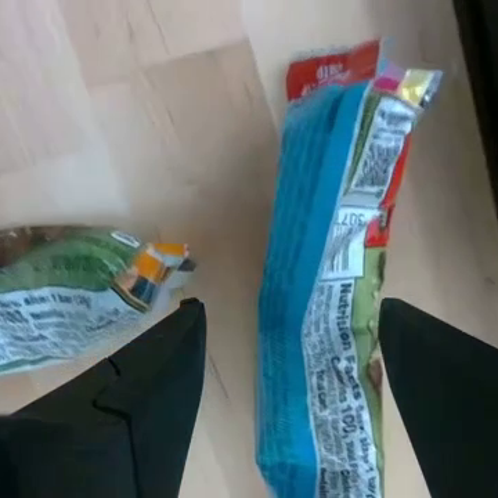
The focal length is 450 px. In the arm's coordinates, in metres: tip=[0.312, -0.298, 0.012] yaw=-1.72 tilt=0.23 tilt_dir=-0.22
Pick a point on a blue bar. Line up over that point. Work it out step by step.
Blue bar: pixel (320, 289)
Going straight down, the gripper lands at: (304, 323)
Offset right in the picture ≈ 0.003 m
Offset up in the picture ≈ 0.009 m
Picture right, in the arm's axes = (cos(yaw), sin(yaw)) = (cos(-1.72), sin(-1.72)) = (-0.149, -0.989)
Picture up, in the arm's axes = (-sin(yaw), cos(yaw)) = (0.989, -0.149)
Move = offset right × picture right + offset up × picture up = 0.003 × (-0.149, -0.989) + 0.009 × (0.989, -0.149) = (0.008, -0.004) m
Target = tip + move = (0.312, -0.298) + (0.008, -0.004) = (0.320, -0.302) m
Distance to move = √(0.008² + (-0.004)²) = 0.009 m
Lined up already (within 0.02 m)? 0.009 < 0.02, so yes
